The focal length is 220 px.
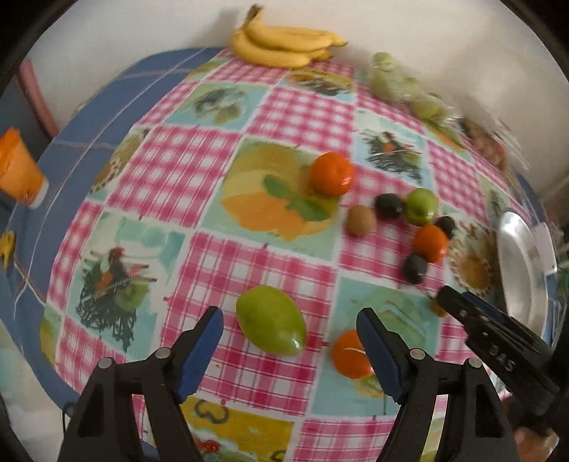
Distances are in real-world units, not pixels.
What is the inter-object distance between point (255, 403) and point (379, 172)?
0.257 m

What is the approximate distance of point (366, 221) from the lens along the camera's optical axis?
17.6 centimetres

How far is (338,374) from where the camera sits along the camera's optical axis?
0.148 m

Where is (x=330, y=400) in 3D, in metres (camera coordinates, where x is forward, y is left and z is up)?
(0.140, -0.033, -0.117)

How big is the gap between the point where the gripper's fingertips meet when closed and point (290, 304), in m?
0.006

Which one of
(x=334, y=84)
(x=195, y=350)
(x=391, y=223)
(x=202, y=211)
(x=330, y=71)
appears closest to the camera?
(x=195, y=350)

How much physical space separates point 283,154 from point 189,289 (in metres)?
0.160

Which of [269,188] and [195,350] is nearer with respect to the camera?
[195,350]

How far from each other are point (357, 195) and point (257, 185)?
0.099 m

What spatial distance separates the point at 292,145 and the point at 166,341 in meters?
0.225

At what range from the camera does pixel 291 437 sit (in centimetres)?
12.4

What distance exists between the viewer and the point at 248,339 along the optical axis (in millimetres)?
151

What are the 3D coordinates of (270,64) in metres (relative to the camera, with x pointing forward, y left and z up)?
(0.286, 0.033, 0.333)

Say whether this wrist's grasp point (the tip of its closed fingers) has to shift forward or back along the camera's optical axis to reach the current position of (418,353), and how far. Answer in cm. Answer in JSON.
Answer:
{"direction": "back", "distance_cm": 6.2}

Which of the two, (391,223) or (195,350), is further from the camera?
(391,223)

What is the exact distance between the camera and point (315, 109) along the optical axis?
0.249 metres

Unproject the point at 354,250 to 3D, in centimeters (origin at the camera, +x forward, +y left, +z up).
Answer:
(18.6, -5.8, 0.0)

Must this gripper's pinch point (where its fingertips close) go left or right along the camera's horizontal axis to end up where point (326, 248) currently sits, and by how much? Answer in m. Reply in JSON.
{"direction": "right", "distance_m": 0.033}

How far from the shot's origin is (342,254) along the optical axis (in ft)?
0.602

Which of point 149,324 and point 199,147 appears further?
point 199,147

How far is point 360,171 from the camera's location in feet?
0.721

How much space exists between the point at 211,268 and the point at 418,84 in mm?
494

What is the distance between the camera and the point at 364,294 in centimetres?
17.3

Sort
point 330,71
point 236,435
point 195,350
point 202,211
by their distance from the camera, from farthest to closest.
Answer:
1. point 330,71
2. point 202,211
3. point 236,435
4. point 195,350

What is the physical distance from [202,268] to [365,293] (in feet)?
0.443

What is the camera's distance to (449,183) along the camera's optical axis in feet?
0.789

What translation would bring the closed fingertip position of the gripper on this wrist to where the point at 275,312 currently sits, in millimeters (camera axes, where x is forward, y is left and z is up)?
(-2, 8, -3)
